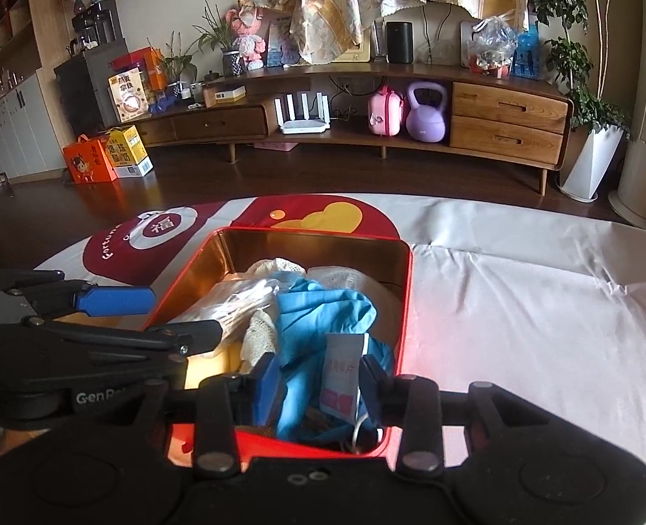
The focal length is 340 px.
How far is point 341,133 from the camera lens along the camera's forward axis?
1.533m

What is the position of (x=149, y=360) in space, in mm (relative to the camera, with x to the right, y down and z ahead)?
(-64, 35, 113)

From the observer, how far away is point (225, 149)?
189.4 centimetres

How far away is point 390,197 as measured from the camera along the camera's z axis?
0.438 meters

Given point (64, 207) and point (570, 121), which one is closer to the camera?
point (570, 121)

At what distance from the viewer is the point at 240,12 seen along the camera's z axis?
1381 millimetres

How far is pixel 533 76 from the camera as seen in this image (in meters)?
1.200

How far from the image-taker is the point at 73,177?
6.470 ft

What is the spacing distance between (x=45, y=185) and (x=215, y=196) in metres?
1.994

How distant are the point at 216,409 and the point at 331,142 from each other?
1554 millimetres

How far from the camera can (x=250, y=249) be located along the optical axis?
31.6 centimetres

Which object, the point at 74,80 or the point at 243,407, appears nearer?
the point at 243,407

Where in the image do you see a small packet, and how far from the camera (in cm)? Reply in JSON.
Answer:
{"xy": [341, 373], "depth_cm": 18.2}

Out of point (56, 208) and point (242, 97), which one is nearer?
point (242, 97)

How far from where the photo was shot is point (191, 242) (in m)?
0.403

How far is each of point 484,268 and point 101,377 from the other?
0.328 m

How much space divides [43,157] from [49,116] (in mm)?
486

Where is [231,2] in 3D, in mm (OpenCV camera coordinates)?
(-473, -1378, 1404)
